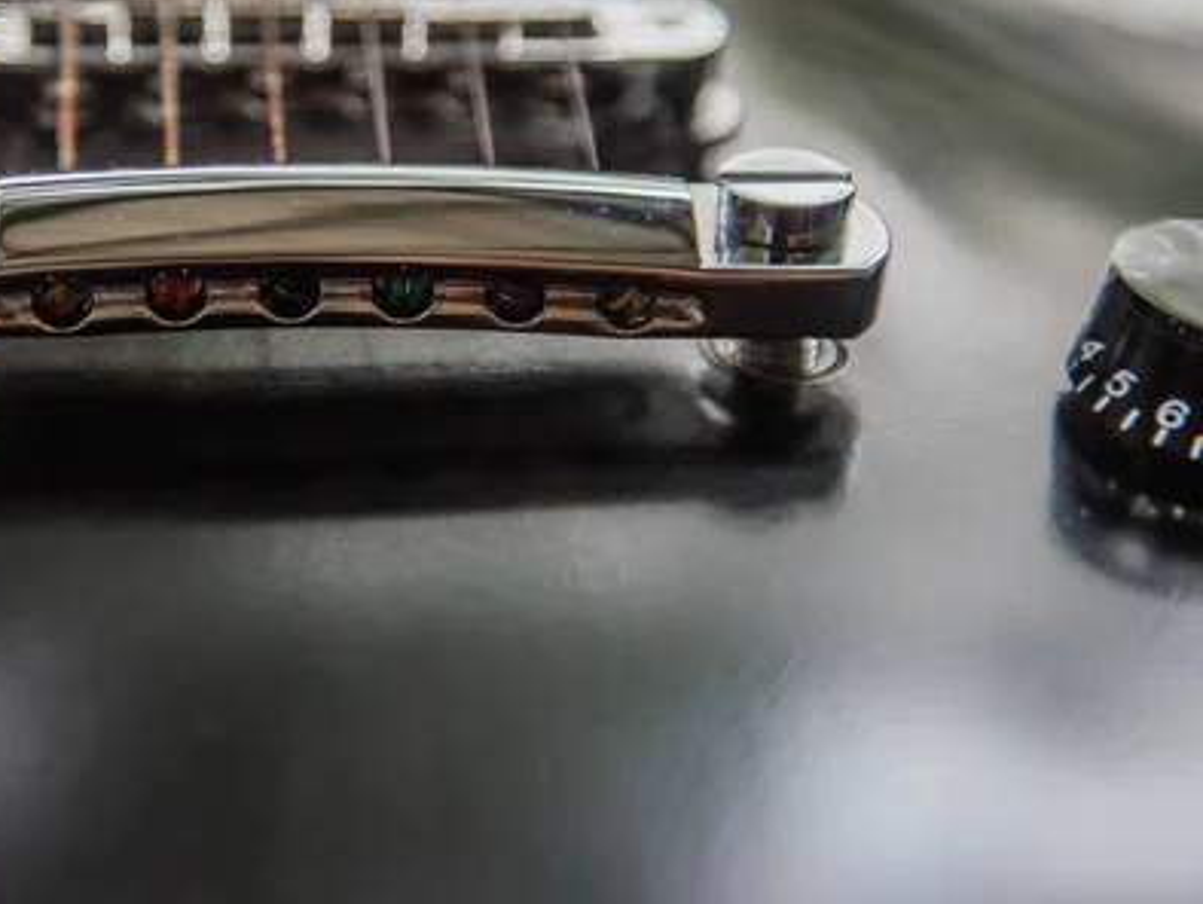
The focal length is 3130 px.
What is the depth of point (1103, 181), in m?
0.340
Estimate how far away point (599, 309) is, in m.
0.294
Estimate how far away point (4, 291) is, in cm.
28.7
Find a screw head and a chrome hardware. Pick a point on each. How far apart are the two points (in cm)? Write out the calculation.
Screw head: at (786, 200), depth ≈ 29.3 cm
Chrome hardware: at (340, 261), depth ≈ 28.7 cm
Offset in the image plane ≈ 4.2 cm
Depth offset = 29.3 - 28.7 = 0.6 cm
Distance = sqrt(offset in the image plane^2 + depth offset^2) = sqrt(4.2^2 + 0.6^2) = 4.2 cm
